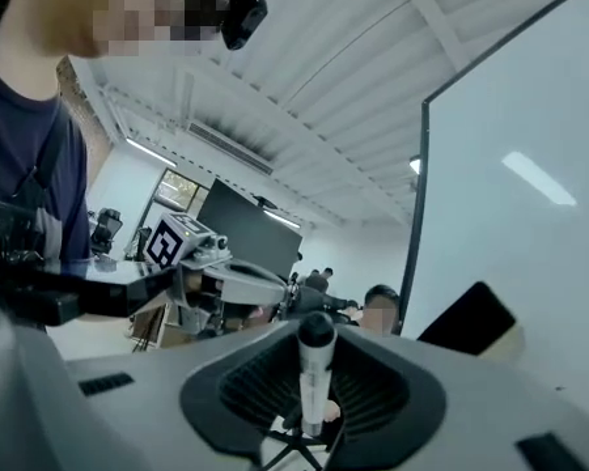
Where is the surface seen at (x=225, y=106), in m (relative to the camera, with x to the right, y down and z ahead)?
(-0.932, -1.650, 2.215)

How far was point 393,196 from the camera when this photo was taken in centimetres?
298.8

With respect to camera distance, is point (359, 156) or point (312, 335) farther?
point (359, 156)

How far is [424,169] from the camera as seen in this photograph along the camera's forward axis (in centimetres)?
27.8

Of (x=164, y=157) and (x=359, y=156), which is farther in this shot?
(x=164, y=157)

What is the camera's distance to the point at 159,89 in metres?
2.12

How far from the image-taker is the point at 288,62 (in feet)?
4.56

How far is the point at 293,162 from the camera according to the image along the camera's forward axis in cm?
304.9

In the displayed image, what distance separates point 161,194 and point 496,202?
568.2 cm

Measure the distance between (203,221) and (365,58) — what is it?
1717 mm

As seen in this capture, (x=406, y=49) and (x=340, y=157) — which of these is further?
(x=340, y=157)

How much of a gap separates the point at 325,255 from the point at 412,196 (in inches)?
100.65

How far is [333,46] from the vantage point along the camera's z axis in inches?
44.37

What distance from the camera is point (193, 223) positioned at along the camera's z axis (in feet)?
0.90

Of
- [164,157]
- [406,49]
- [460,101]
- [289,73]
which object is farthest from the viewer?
[164,157]

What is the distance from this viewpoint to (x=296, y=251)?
2.18 meters

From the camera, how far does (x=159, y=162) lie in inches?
169.87

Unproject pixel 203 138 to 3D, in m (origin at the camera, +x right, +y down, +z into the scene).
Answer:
(-1.309, -1.345, 2.488)

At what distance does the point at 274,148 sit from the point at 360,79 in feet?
5.71

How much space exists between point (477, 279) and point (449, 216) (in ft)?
0.30

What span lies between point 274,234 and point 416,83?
6.020 ft

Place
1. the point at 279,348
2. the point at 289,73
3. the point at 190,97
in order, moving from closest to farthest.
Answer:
the point at 279,348, the point at 289,73, the point at 190,97

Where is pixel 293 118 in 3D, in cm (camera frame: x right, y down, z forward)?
(-3.2, -136.8, 207.7)
